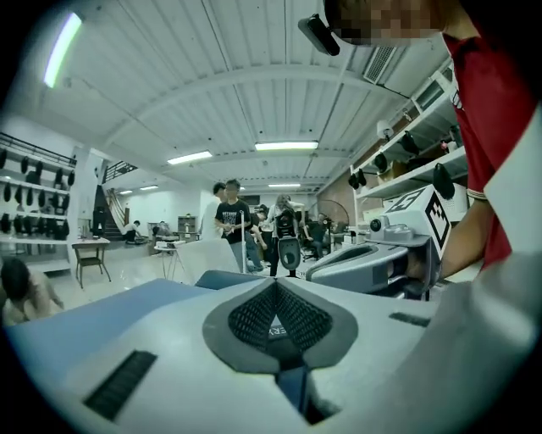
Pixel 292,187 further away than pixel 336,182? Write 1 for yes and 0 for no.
1

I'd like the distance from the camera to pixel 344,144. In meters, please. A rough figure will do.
Looks like 2.7 metres.

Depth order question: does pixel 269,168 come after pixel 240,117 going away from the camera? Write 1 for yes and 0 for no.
1

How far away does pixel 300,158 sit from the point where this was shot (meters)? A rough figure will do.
Roughly 3.5 metres from the viewpoint.

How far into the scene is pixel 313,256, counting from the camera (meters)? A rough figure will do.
It's 3.4 metres away.

